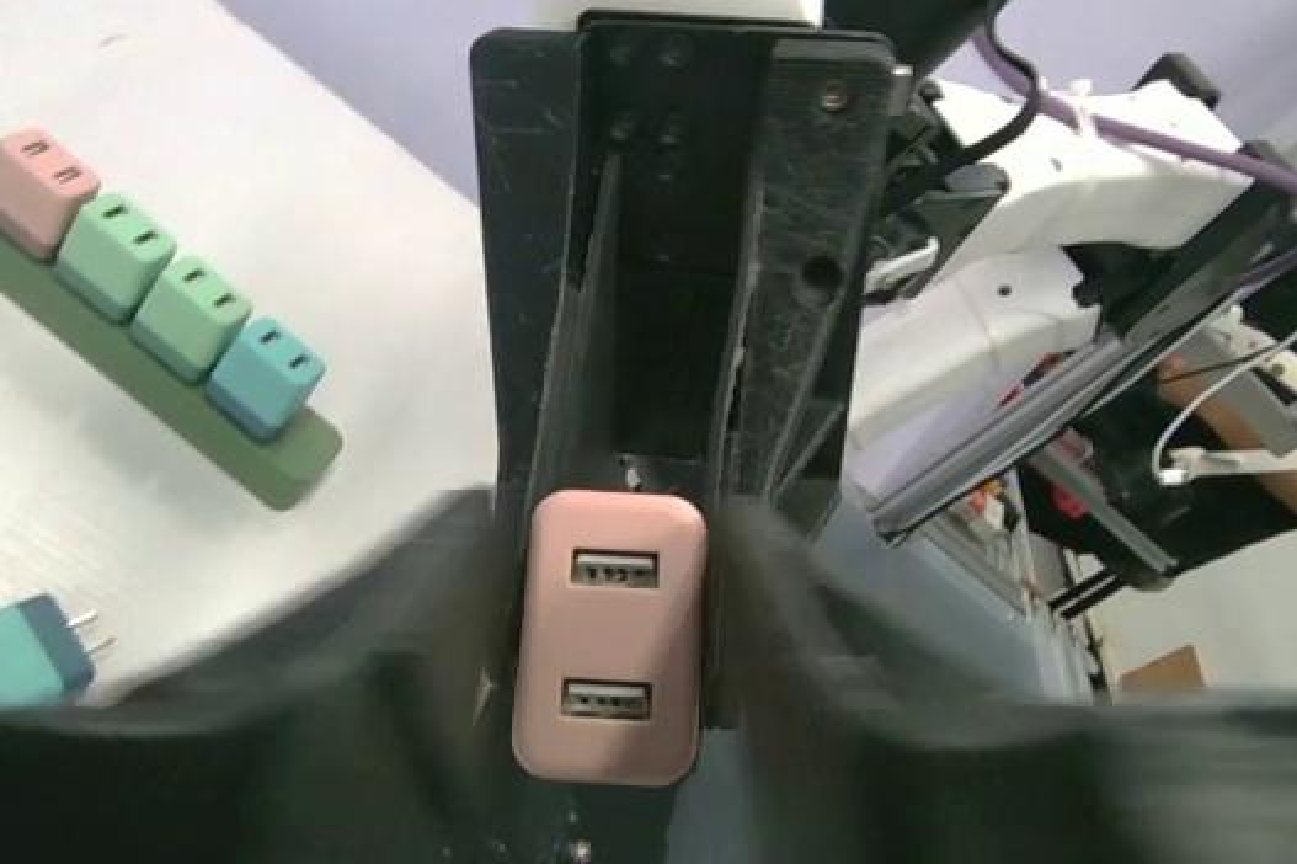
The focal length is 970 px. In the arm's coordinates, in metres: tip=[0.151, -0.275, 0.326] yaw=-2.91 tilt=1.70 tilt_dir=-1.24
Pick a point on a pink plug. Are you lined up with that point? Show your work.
Pink plug: at (35, 188)
Spot straight below the gripper: below the picture
Gap right in the picture ≈ -0.151 m
Gap up in the picture ≈ 0.280 m
Picture right, in the arm's axes = (cos(yaw), sin(yaw)) = (cos(-2.91), sin(-2.91)) = (-0.973, -0.230)
Picture up, in the arm's axes = (-sin(yaw), cos(yaw)) = (0.230, -0.973)
Move = gap right × picture right + gap up × picture up = -0.151 × (-0.973, -0.230) + 0.280 × (0.230, -0.973) = (0.211, -0.238) m
Goal = tip + move = (0.151, -0.275) + (0.211, -0.238) = (0.362, -0.513) m
Distance to move = √(0.211² + (-0.238)²) = 0.318 m
Lined up (within 0.02 m)? 0.318 ≥ 0.02, so no
